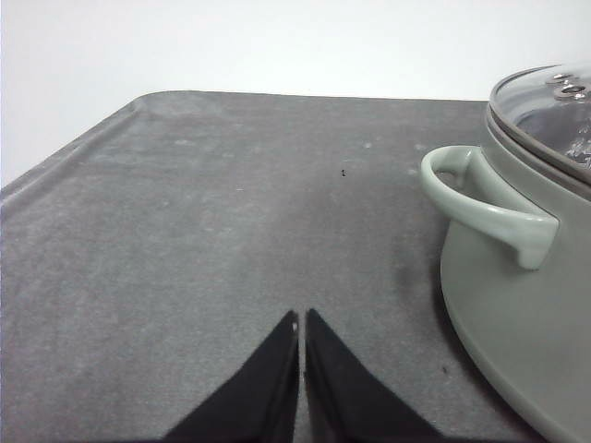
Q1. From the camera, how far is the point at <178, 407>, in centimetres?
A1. 23.1 centimetres

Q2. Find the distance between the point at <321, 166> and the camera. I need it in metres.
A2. 0.490 metres

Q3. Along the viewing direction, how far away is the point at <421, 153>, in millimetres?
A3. 523 millimetres

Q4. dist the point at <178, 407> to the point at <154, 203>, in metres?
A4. 0.233 metres

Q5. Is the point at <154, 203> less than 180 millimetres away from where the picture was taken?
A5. no

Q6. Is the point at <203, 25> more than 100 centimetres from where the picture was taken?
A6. no

